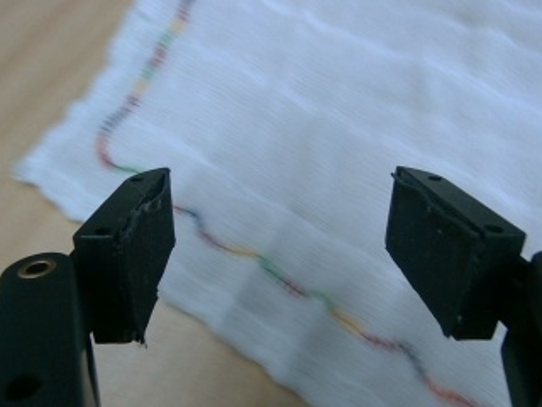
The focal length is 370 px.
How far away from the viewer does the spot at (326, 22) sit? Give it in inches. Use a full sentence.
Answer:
Along the camera's viewing axis, the spot at (326, 22) is 8.5 inches out.
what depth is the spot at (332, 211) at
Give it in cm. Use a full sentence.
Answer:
The spot at (332, 211) lies at roughly 17.4 centimetres from the camera.
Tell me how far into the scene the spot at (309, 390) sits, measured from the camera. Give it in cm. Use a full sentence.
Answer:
The camera sees the spot at (309, 390) at a depth of 14.6 centimetres.
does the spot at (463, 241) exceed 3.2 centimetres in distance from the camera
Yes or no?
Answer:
Yes.
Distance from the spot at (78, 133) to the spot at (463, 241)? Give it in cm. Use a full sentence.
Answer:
A string stretched from the spot at (463, 241) to the spot at (78, 133) would measure 20.2 centimetres.
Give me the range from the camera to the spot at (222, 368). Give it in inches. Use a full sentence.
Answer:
Along the camera's viewing axis, the spot at (222, 368) is 6.0 inches out.
